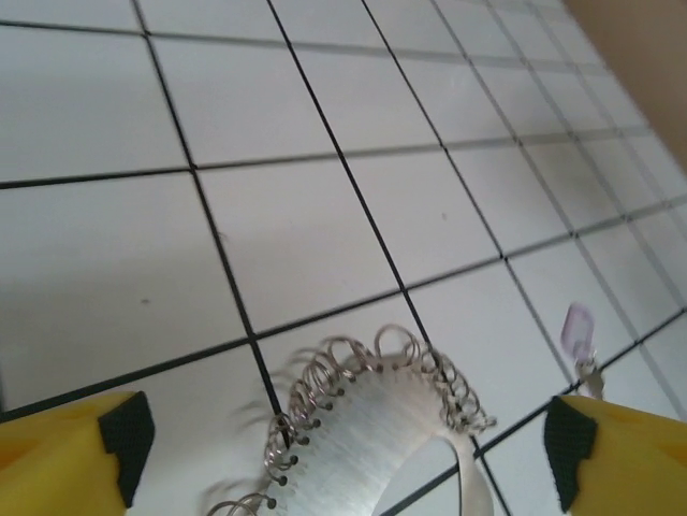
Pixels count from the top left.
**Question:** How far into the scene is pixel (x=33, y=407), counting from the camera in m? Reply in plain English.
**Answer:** Pixel (x=33, y=407) lies at roughly 0.161 meters from the camera.

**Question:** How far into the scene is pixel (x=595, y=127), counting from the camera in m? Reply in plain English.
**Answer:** Pixel (x=595, y=127) lies at roughly 0.478 meters from the camera.

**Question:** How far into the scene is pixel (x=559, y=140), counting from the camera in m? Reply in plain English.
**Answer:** Pixel (x=559, y=140) lies at roughly 0.429 meters from the camera.

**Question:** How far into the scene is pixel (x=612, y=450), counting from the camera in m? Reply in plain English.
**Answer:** Pixel (x=612, y=450) lies at roughly 0.073 meters from the camera.

